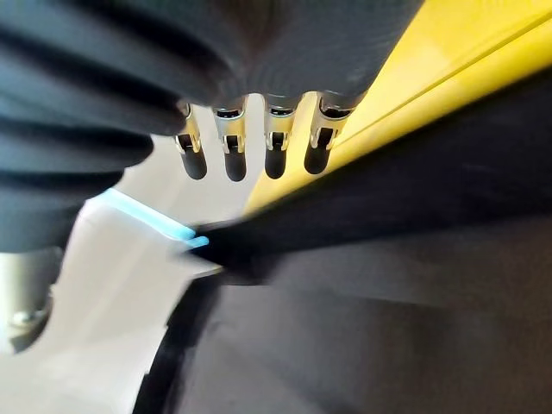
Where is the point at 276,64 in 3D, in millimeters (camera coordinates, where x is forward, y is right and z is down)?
(70, 3, -40)

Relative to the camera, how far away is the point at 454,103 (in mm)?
139

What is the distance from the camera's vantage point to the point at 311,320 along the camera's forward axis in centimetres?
13.6

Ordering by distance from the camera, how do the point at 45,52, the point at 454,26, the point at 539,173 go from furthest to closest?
the point at 454,26 → the point at 539,173 → the point at 45,52

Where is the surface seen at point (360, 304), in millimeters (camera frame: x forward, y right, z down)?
(131, 47, 40)

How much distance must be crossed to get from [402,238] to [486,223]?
35 mm

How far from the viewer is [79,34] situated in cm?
5.1

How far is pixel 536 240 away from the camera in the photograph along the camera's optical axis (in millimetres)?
102

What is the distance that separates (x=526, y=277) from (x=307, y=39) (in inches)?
4.32

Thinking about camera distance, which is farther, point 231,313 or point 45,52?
point 231,313

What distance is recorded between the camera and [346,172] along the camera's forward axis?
0.17 meters

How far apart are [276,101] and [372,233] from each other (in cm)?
9.8

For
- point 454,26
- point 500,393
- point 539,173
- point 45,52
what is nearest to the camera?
point 45,52

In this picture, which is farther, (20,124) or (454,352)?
(454,352)

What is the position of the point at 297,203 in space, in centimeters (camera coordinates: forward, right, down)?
(18.9, 2.4, -1.2)

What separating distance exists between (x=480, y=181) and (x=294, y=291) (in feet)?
0.35

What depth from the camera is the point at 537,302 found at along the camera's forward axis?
3.56 inches

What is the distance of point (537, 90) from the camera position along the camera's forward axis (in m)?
0.11

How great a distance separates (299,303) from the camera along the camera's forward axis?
14.9cm

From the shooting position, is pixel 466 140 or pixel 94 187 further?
pixel 466 140

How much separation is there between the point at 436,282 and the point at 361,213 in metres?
0.06

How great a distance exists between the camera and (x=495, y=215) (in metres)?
0.12

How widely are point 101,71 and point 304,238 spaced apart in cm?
15.4
